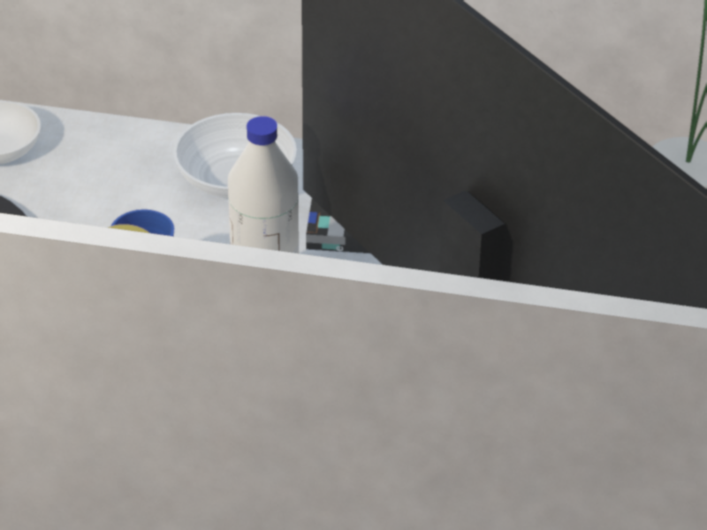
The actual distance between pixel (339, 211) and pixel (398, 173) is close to 0.14 m.
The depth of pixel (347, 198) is 2.02 m.
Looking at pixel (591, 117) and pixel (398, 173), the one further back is pixel (398, 173).
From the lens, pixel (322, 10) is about 1.92 m away.
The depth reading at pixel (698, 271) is 1.58 m.
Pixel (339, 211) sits 2.05 m from the camera.
